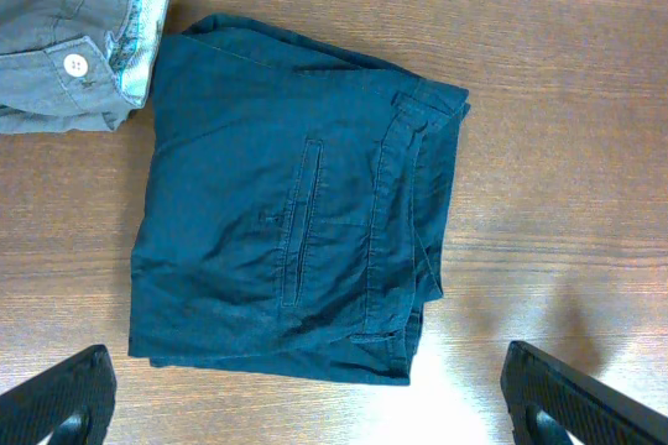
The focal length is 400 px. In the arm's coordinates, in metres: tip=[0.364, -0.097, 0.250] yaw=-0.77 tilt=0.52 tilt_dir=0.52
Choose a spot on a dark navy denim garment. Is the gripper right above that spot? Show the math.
Dark navy denim garment: at (287, 252)
Going straight down, the gripper lands at: (264, 277)
Gap right in the picture ≈ 0.018 m
Gap up in the picture ≈ 0.019 m
Picture right, in the arm's axes = (cos(yaw), sin(yaw)) = (cos(-0.77), sin(-0.77)) = (0.718, -0.696)
Picture up, in the arm's axes = (-sin(yaw), cos(yaw)) = (0.696, 0.718)
Move = gap right * picture right + gap up * picture up = 0.018 * (0.718, -0.696) + 0.019 * (0.696, 0.718) = (0.026, 0.001) m
Target = tip + move = (0.364, -0.097) + (0.026, 0.001) = (0.390, -0.096) m
Distance to move = sqrt(0.026^2 + 0.001^2) = 0.026 m
Lined up (within 0.02 m)? 0.026 >= 0.02, so no
